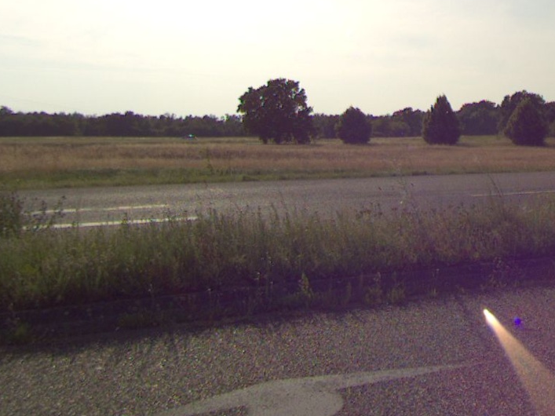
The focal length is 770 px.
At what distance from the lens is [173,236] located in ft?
20.8

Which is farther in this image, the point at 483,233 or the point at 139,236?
the point at 483,233

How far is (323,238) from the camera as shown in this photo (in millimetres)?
6859

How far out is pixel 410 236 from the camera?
7100 millimetres

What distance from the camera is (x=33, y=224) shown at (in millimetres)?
7201

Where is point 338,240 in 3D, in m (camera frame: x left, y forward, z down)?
(-0.54, 6.75, 0.27)

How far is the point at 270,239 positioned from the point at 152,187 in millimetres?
7636

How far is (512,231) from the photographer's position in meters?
7.44

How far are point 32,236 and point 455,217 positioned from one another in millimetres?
3884

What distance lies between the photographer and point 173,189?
13769mm

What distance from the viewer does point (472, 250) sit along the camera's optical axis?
23.0 ft

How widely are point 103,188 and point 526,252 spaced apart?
8518mm

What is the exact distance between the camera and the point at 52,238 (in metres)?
6.29

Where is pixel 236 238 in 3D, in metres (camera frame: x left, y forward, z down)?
(0.32, 6.64, 0.23)

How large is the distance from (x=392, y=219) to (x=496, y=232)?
42.1 inches

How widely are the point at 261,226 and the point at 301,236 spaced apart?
1.33ft

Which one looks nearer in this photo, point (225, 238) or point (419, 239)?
point (225, 238)

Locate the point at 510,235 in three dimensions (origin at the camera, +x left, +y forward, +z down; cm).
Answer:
(-226, 734, 27)

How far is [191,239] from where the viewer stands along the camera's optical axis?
6449 millimetres

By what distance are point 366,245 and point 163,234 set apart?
1749 mm
